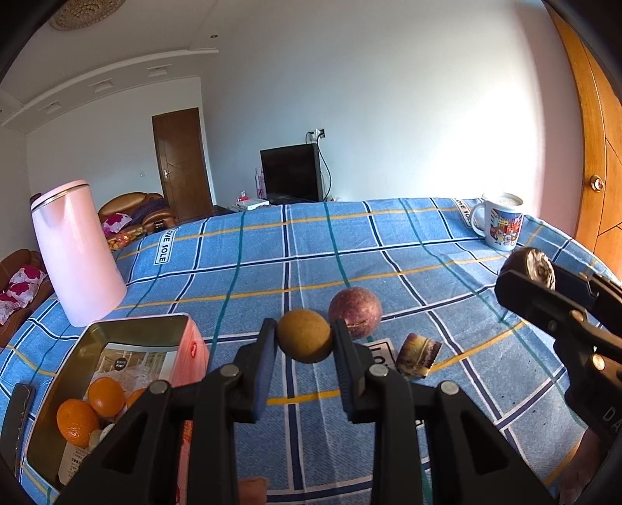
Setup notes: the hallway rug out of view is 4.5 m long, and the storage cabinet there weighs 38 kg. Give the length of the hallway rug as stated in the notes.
The hallway rug is 4.5 m long.

Which is closer to the camera if you compare the printed mug at pixel (502, 222) and the metal tin at pixel (117, 338)?
Of the printed mug at pixel (502, 222) and the metal tin at pixel (117, 338), nearest the camera position is the metal tin.

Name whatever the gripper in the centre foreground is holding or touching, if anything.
A round yellow-brown object, possibly a fruit

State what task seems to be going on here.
Round, fruit-like items seem to be getting picked up from the table, possibly to go into the open tin.

Which is nearer in depth, the purple-red fruit at pixel (355, 317) or the spot at pixel (245, 394)?
In this photo, of the purple-red fruit at pixel (355, 317) and the spot at pixel (245, 394), the one closer to the camera is the spot at pixel (245, 394).

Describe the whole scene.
A table covered with a blue plaid cloth holds a pink jug-like container, an open rectangular tin with orange fruits, a printed mug and a few round items. Black gripper jaws reach in from the bottom, and another dark gripper is at the right. Behind the table is a room with pale walls, a dark screen, brown leather seating and wooden doors.

